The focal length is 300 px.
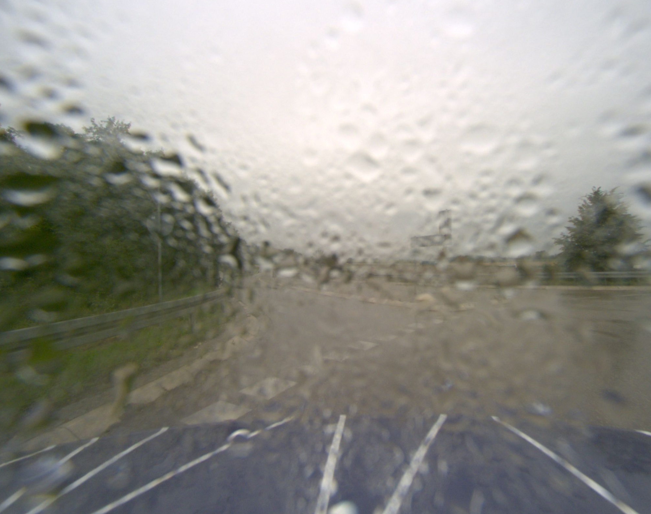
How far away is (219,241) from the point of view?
163ft

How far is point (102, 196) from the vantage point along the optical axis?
57.8 feet

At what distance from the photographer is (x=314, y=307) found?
12144 mm

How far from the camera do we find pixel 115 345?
3994 mm

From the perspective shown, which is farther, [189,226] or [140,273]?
[189,226]

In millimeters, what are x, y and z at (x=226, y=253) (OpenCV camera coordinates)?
(-21102, -653, 65990)

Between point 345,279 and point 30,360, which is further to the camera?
point 345,279

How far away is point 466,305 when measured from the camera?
32.4 ft

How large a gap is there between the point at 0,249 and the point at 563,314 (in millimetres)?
16529

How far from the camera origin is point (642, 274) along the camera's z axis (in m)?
14.0

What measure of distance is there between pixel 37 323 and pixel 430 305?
37.0 ft

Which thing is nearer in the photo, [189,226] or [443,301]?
[443,301]

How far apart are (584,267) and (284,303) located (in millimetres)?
19707

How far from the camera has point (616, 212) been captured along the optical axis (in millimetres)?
17444

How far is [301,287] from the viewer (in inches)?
827

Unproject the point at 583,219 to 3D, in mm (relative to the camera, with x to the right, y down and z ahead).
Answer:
(17480, -2548, 19051)

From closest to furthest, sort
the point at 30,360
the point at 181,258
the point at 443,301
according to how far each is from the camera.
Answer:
the point at 30,360 < the point at 443,301 < the point at 181,258

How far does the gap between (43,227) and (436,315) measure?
15686 millimetres

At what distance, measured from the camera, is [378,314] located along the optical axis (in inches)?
385

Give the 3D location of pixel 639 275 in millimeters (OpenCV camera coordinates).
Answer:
(16069, 971, 14145)

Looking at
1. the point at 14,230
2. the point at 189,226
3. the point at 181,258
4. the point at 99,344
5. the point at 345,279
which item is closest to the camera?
the point at 99,344

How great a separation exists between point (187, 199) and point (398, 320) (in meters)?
27.7

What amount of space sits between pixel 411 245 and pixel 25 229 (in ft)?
43.1
